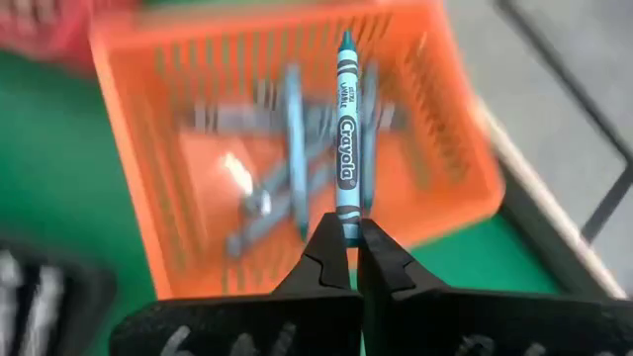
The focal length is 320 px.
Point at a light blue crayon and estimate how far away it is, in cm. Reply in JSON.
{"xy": [293, 78], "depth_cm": 17.5}
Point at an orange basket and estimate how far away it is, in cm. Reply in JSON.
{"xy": [174, 59], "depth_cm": 13.9}
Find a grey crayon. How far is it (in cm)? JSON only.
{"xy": [242, 238], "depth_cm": 16.8}
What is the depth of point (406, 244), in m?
0.149
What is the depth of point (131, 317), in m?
0.037
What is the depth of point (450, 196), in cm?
17.5
